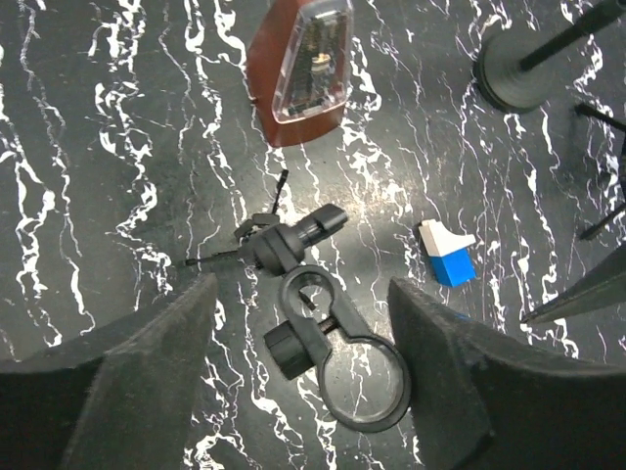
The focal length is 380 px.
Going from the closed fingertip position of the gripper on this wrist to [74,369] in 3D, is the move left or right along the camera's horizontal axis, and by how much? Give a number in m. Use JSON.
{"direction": "left", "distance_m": 0.032}

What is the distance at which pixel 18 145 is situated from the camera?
414 mm

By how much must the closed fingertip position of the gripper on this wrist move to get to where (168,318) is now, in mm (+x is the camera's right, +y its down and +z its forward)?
(-33, 2, -53)

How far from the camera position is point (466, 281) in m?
0.483

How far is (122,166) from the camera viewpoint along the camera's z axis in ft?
1.405

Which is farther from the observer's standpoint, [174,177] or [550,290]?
[550,290]

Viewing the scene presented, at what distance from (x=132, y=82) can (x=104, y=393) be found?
17.73 inches

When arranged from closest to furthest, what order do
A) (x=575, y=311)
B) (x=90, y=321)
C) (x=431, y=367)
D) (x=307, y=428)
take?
(x=431, y=367) < (x=575, y=311) < (x=90, y=321) < (x=307, y=428)

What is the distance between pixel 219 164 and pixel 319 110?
0.132 m

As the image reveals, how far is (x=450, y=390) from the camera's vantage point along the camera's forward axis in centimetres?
8.1

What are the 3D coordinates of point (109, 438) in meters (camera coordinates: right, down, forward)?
(-0.035, 0.035, 0.067)

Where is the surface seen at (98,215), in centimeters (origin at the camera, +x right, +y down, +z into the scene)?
(-23.1, -2.5, 42.4)

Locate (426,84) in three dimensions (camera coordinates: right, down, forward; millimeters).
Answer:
(152, -192, 478)

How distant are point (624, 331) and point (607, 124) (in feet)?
0.919

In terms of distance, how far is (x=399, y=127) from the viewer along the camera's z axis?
0.473m

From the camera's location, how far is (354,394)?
18.17 inches

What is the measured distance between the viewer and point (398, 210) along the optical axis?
47.1 centimetres

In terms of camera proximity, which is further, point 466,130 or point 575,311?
point 466,130

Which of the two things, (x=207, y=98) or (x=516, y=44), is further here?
(x=516, y=44)

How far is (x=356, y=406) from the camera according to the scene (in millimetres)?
461

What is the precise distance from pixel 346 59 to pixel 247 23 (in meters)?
0.184

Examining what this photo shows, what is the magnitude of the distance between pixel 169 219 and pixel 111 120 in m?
0.128

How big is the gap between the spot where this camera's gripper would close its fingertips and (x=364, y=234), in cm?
32.5

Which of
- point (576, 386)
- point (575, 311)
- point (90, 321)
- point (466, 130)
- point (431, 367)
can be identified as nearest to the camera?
point (576, 386)

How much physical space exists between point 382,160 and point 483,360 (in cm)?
42.1

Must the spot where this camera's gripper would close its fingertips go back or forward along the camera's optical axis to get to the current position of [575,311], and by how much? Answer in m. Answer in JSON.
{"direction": "forward", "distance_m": 0.108}

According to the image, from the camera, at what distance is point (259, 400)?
17.56 inches
